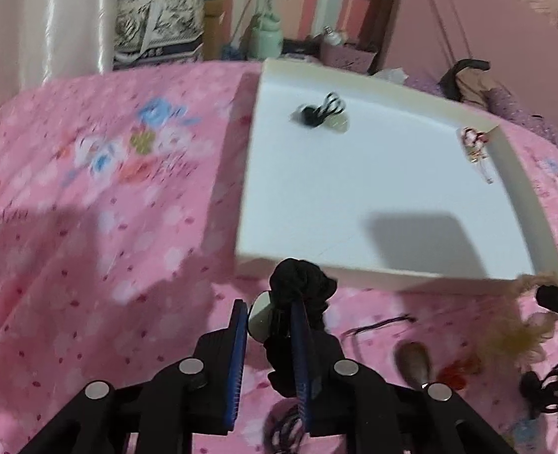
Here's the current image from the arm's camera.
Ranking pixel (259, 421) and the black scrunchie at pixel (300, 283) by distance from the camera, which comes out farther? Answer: Pixel (259, 421)
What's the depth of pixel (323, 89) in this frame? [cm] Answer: 32.4 centimetres
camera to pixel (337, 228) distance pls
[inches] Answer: 9.1 inches
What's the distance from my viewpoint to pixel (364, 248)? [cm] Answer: 22.6 centimetres
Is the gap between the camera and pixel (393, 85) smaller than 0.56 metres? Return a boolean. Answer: True
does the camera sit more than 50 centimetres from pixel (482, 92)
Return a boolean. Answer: True
